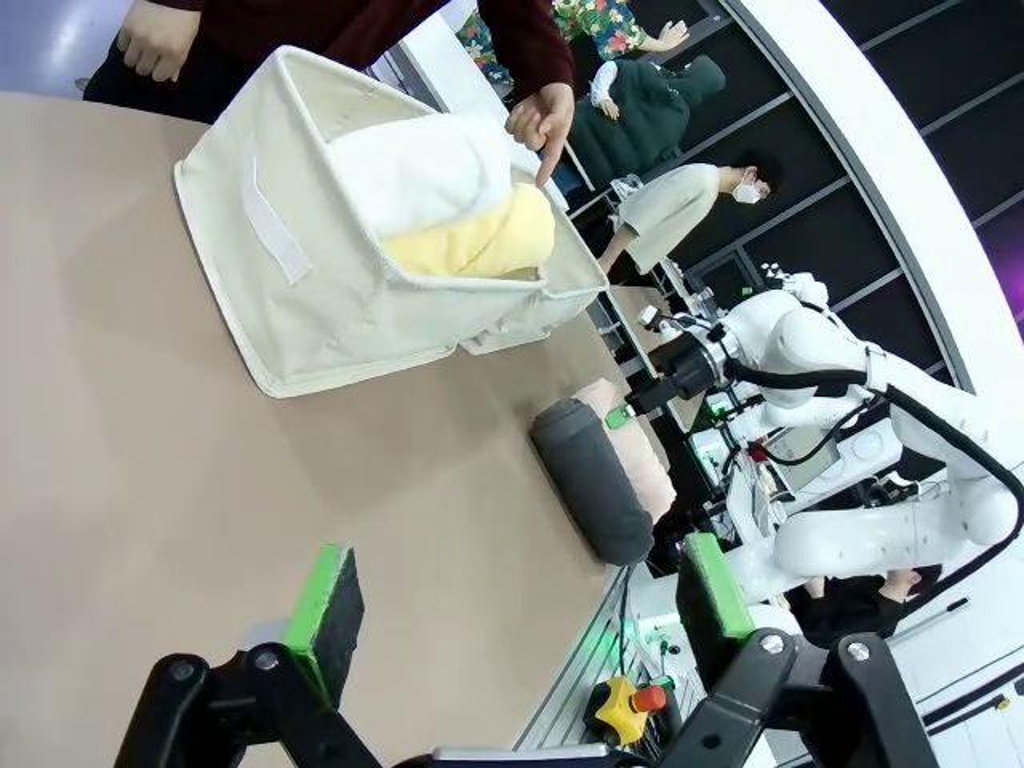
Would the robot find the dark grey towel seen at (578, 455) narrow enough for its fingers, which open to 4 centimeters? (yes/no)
no
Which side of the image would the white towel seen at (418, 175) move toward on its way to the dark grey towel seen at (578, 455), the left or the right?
right
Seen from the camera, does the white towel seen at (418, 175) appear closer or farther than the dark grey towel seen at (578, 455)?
closer
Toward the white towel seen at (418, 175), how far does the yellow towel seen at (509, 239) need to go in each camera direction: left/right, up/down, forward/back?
left: 6.5 centimeters; up: 1.9 centimeters; back: 11.3 centimeters
